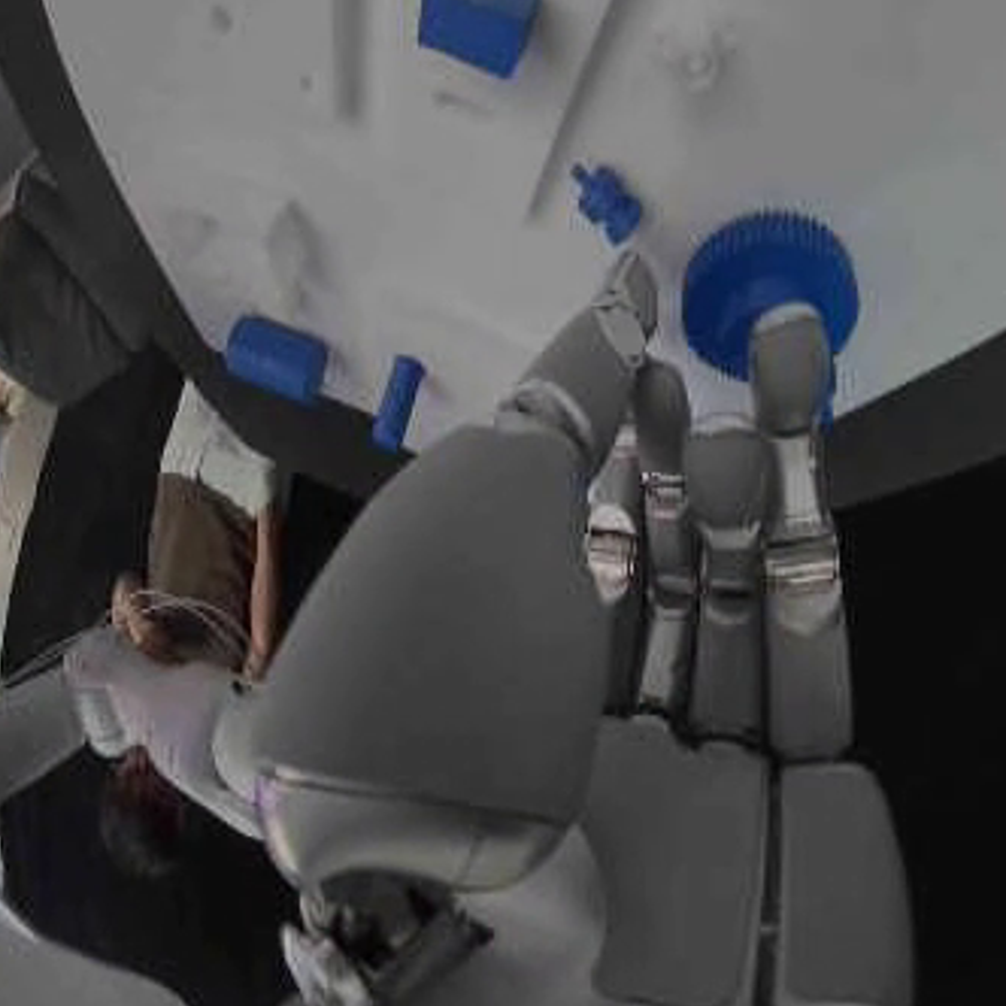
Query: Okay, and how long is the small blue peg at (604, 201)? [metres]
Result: roughly 0.022 m
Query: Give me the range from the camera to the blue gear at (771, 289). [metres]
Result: roughly 0.107 m
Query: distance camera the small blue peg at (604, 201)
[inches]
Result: roughly 4.1 in
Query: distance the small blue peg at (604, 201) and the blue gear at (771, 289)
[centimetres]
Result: roughly 5.3 cm
